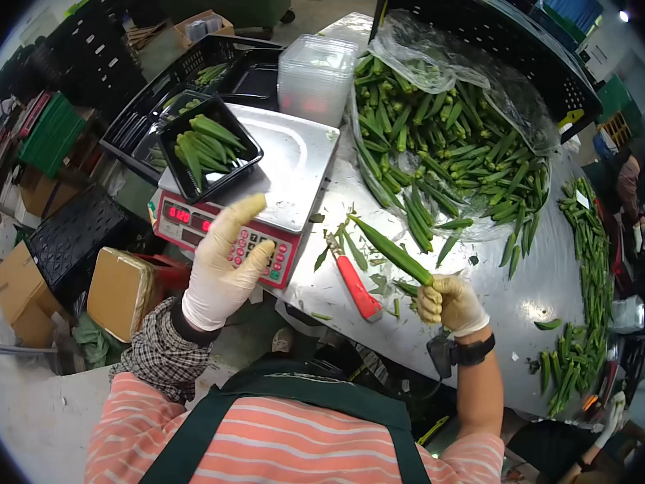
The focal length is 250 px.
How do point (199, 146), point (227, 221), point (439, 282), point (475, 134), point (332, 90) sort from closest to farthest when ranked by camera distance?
1. point (227, 221)
2. point (439, 282)
3. point (199, 146)
4. point (332, 90)
5. point (475, 134)

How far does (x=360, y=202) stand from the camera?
514 mm

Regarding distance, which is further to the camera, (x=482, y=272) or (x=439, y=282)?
(x=482, y=272)

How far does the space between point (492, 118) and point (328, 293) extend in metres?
0.62

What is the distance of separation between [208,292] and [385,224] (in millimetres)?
387

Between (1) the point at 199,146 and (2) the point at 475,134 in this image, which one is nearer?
(1) the point at 199,146

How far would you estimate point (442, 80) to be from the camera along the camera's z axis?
15.28 inches

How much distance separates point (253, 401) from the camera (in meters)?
0.20

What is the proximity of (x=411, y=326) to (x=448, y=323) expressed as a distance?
0.542 feet

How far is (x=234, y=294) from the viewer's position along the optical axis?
21.5 centimetres

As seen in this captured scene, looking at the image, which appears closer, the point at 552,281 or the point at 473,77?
the point at 473,77

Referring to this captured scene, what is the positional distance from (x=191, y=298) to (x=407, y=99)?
545 mm

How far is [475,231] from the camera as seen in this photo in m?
0.51

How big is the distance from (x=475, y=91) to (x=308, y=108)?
16.81 inches

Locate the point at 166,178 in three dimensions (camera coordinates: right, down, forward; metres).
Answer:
(-0.291, -0.119, 0.383)

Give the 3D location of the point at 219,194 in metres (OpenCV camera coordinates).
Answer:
(-0.172, -0.079, 0.383)

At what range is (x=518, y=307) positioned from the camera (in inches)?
18.79

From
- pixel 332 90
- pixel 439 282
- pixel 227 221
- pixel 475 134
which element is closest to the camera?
pixel 227 221

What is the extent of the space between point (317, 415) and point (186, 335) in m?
0.17

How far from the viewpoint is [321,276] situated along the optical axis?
467 millimetres

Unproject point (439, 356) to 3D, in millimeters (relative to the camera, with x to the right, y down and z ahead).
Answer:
(175, 171, 311)

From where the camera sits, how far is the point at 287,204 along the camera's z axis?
0.39 metres

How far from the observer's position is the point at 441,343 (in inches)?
12.13
